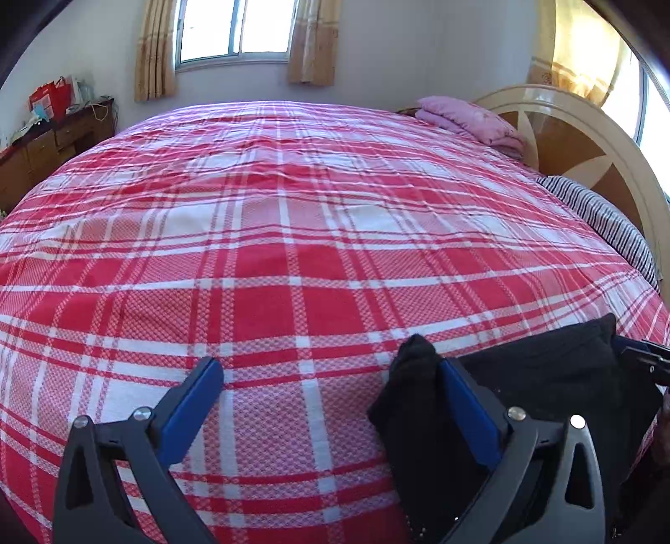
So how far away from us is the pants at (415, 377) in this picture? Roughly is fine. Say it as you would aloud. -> Ten centimetres
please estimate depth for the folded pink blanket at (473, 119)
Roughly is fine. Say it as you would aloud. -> Eighty-eight centimetres
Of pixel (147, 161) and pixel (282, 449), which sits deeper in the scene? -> Pixel (147, 161)
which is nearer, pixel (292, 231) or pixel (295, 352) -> Pixel (295, 352)
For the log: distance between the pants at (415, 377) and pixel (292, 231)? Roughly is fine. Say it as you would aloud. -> Fourteen centimetres
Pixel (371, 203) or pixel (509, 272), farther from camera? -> Pixel (371, 203)
